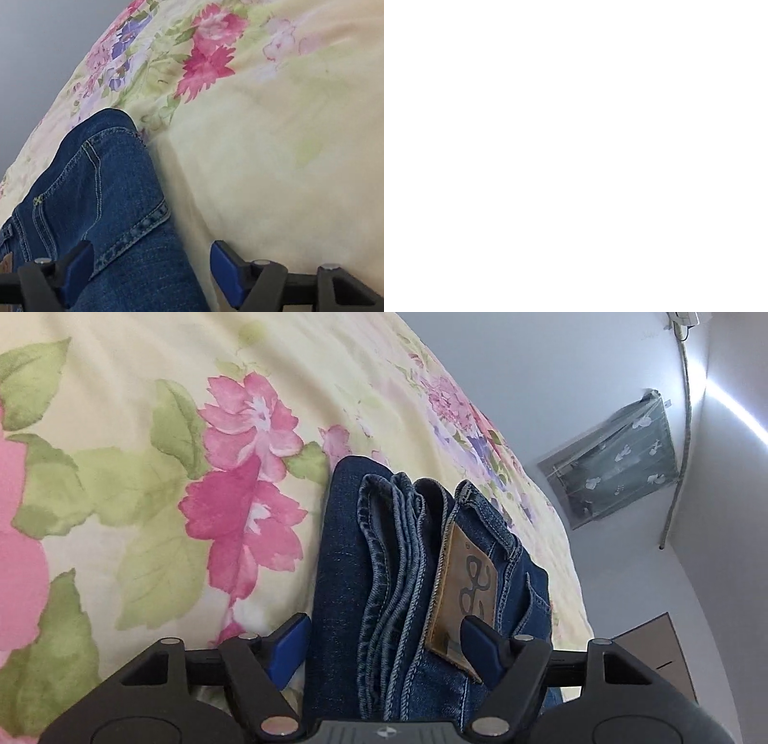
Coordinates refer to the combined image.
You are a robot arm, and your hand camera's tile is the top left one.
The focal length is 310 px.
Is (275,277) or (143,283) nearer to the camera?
(275,277)

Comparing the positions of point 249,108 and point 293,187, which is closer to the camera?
point 293,187

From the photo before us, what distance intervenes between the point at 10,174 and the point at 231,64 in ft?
2.61

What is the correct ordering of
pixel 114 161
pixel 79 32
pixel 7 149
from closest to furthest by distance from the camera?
pixel 114 161 < pixel 79 32 < pixel 7 149

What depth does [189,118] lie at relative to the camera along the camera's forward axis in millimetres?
240

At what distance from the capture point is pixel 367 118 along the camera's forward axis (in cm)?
12.4

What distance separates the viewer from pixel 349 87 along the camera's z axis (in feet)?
0.46

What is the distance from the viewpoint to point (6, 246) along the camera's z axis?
279 millimetres

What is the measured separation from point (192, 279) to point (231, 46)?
18.4 centimetres

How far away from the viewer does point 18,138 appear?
2.00 metres

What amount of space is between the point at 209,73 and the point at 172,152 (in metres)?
0.07

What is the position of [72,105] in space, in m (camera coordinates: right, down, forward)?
(-0.234, -0.103, 0.579)

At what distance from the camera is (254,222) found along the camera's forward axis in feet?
0.48

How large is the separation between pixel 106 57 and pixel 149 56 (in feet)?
0.80

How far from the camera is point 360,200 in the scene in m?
0.11

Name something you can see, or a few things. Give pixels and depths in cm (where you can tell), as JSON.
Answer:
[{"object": "jeans", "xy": [106, 193]}, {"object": "bedspread", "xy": [342, 143], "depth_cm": 12.9}]

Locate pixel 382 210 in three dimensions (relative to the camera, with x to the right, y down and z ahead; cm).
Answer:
(7.4, 1.9, 10.2)

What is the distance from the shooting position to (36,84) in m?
1.79
